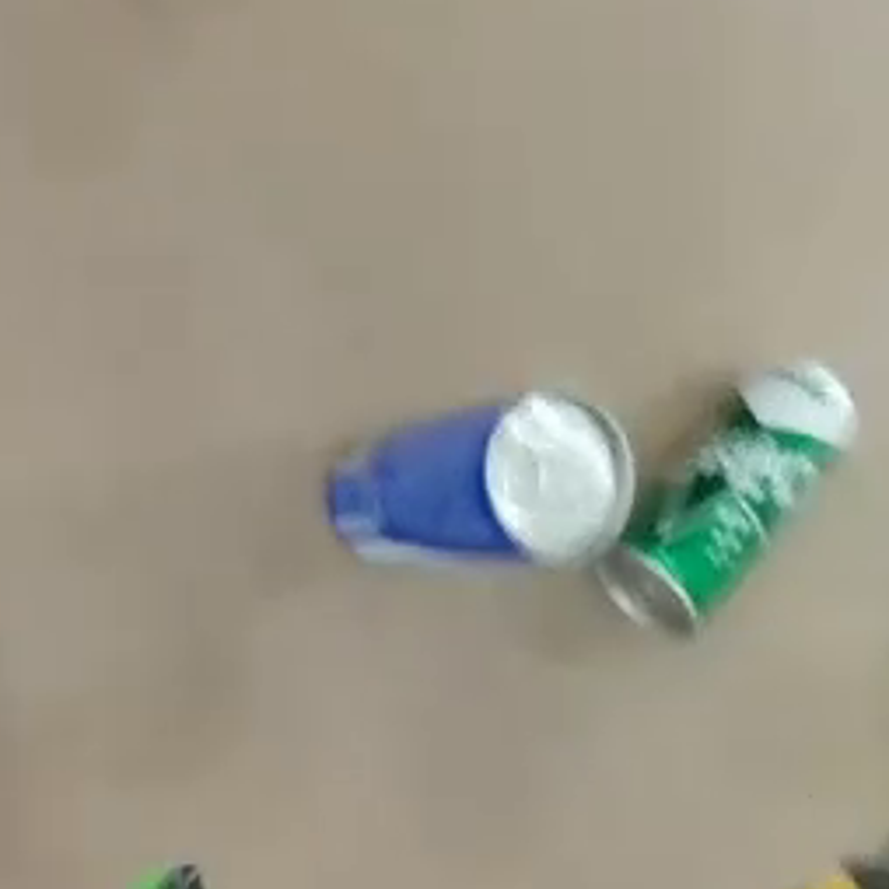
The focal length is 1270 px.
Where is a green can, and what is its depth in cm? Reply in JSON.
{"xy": [712, 516], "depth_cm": 51.8}
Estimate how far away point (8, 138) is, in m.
0.44
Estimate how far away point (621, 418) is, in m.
0.56
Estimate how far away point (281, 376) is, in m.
0.49
